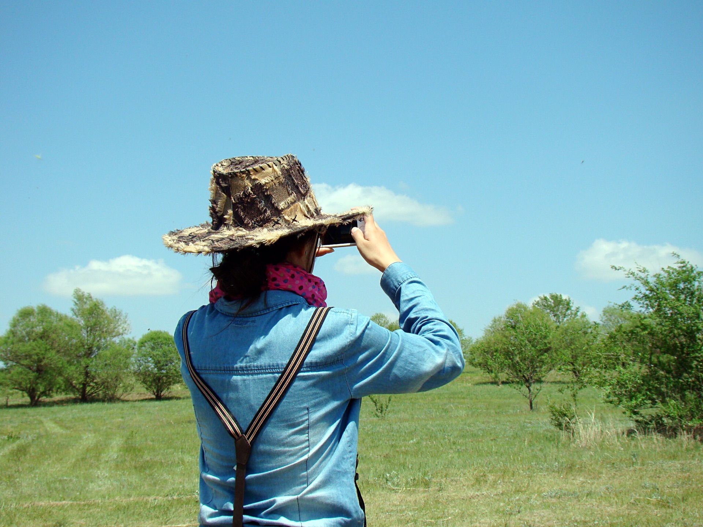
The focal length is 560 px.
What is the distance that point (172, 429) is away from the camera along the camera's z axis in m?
21.6

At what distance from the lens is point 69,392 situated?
159 ft

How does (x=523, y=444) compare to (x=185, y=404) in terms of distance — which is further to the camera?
(x=185, y=404)

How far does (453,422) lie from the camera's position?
20.1 meters

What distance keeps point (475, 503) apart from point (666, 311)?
7.27m

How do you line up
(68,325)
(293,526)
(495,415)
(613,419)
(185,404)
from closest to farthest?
(293,526)
(613,419)
(495,415)
(185,404)
(68,325)

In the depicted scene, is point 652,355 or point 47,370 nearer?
point 652,355

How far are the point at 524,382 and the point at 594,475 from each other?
51.2 ft

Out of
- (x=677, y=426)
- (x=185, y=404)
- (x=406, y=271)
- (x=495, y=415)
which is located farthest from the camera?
(x=185, y=404)

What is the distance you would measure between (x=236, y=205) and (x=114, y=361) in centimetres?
4996

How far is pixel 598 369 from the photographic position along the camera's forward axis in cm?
1298

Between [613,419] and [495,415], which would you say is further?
[495,415]

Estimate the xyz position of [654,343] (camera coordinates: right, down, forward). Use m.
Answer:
(6.70, 1.76, 12.36)

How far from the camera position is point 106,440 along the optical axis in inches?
762

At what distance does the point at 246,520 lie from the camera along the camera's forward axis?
58.7 inches

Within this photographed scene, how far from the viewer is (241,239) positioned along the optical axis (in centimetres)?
159

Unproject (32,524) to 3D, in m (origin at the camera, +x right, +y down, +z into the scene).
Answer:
(-4.13, 3.39, 7.23)

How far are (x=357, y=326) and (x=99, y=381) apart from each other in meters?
51.4

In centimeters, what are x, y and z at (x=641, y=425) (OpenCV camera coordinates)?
(644, 360, 1241)

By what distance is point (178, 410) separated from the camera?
107 feet

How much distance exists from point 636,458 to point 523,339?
1335cm

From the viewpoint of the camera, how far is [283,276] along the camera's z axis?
1633 millimetres

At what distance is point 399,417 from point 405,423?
7.77 feet
